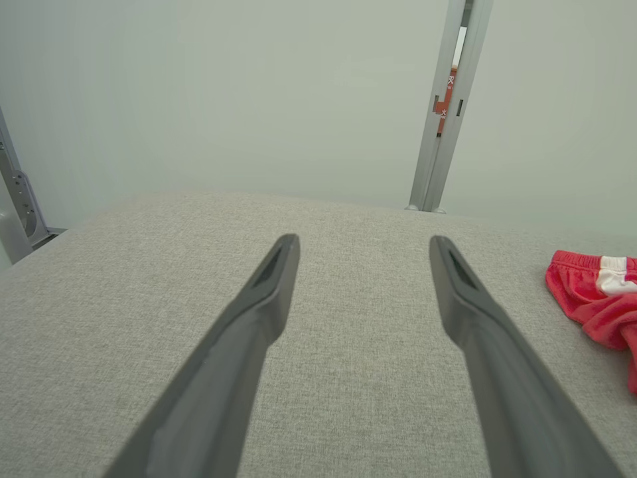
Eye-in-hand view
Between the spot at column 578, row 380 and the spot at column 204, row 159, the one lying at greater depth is the spot at column 204, row 159.
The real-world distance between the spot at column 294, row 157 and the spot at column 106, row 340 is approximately 58 cm.
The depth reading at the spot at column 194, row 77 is 69 cm.
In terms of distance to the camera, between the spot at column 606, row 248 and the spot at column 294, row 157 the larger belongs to the spot at column 294, row 157.
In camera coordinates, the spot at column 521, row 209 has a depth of 76 cm.
